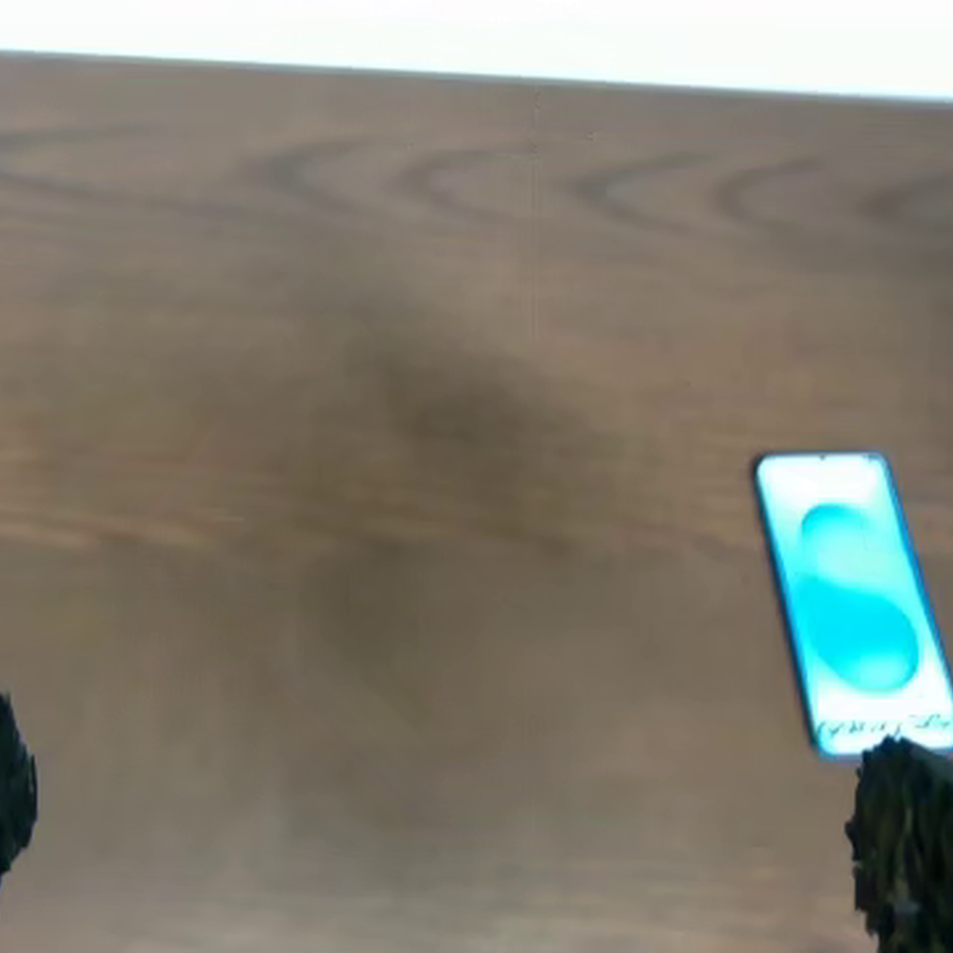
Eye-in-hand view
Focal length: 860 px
The phone appears at a camera distance of 441 millimetres.
In the photo, the phone is found to the right of the gripper.
